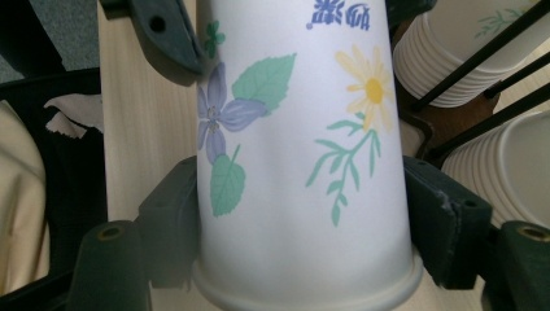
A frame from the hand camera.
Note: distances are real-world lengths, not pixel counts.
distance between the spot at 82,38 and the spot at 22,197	32.3 inches
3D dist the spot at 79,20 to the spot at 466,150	42.1 inches
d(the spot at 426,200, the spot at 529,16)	4.7 inches
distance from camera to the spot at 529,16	5.0 inches
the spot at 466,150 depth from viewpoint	7.0 inches
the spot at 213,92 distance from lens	2.6 inches
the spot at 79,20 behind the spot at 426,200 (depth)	30.8 inches
